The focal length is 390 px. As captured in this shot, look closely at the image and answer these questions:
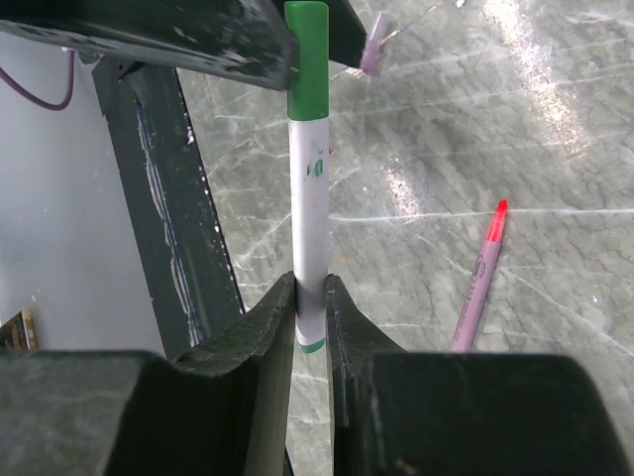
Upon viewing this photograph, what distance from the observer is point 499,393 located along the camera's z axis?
0.032 meters

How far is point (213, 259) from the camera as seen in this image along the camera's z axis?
36.5 centimetres

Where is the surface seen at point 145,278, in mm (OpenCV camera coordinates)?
(-192, 45, 416)

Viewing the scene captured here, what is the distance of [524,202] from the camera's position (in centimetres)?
23.4

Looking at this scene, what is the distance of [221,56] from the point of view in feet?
0.326

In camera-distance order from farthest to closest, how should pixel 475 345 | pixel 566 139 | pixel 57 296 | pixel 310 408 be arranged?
pixel 57 296, pixel 310 408, pixel 475 345, pixel 566 139

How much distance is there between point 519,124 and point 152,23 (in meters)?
0.213

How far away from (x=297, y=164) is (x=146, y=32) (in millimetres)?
53

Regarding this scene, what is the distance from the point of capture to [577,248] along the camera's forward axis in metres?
0.220

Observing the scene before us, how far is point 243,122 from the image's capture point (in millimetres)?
351

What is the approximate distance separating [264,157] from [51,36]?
0.774 feet

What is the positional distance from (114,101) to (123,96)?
18 millimetres

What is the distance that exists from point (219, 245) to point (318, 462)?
0.202 meters

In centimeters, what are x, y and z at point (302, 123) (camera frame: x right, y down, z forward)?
(-0.6, -3.2, 11.2)

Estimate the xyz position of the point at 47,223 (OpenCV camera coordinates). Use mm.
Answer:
(-382, -17, 531)

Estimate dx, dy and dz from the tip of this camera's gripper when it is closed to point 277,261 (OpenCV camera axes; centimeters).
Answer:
(-3.4, 0.3, 17.9)

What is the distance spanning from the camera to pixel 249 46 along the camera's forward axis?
0.317 feet

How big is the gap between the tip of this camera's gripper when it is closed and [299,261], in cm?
1.7

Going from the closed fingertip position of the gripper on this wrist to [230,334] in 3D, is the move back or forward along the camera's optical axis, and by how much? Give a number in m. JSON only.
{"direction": "back", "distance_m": 0.061}

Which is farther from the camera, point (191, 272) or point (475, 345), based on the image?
point (191, 272)

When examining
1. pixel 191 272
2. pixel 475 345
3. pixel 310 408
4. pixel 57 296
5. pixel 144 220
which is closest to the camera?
pixel 475 345

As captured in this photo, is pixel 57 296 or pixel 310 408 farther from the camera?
pixel 57 296

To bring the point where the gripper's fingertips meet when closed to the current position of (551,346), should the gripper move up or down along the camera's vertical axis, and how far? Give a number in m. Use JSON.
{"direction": "down", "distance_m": 0.046}

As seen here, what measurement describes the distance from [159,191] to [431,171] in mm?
281

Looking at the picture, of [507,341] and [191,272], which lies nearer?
[507,341]

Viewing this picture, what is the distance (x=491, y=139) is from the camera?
243mm

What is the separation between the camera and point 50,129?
52.8 cm
